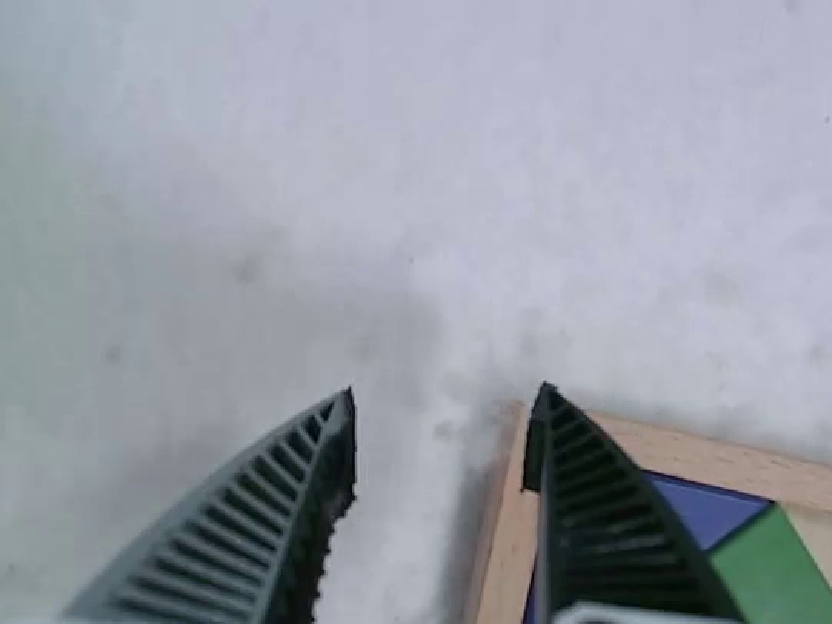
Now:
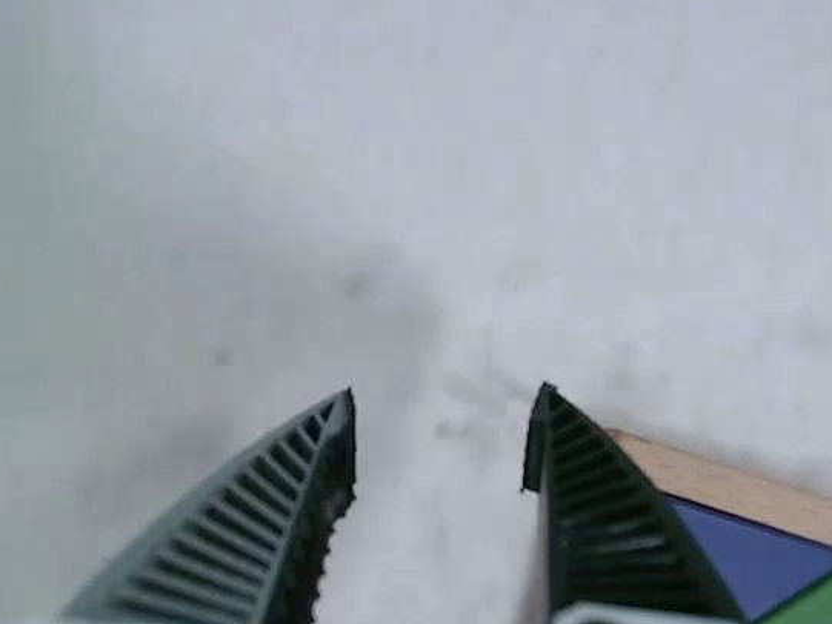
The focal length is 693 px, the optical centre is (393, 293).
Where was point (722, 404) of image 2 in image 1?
[634, 363]
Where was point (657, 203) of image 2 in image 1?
[556, 171]
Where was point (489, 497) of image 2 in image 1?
[411, 471]
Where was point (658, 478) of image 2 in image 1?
hidden
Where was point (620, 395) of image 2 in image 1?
[533, 362]
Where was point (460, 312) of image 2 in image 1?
[369, 294]
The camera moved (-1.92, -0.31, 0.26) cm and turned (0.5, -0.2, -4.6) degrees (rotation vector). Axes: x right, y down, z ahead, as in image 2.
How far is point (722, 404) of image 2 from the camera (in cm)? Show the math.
Same point in image 1: (634, 363)
Lens distortion: small
Corrected for the turn = (634, 363) rotated by (-0.5, 0.2, 4.6) degrees = (630, 388)
Shift in x = 630 − 722 = -92 px
Pixels from centre = 630 − 393 = 237 px
Depth = (focal length × move right − pixels from centre × move ahead) ÷ shift = (693 × (-1.92) − 237 × 0.26) ÷ (-92) = (-1330.56 − 61.62) ÷ (-92) = -1392.18 ÷ (-92) = 15.1 cm
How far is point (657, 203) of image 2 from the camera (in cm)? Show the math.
Same point in image 1: (556, 171)
Lens distortion: small
Corrected for the turn = (556, 171) rotated by (-0.5, 0.2, 4.6) degrees = (567, 191)
Shift in x = 567 − 657 = -90 px
Pixels from centre = 567 − 393 = 174 px
Depth = (focal length × move right − pixels from centre × move ahead) ÷ shift = (693 × (-1.92) − 174 × 0.26) ÷ (-90) = (-1330.56 − 45.24) ÷ (-90) = -1375.8 ÷ (-90) = 15.3 cm
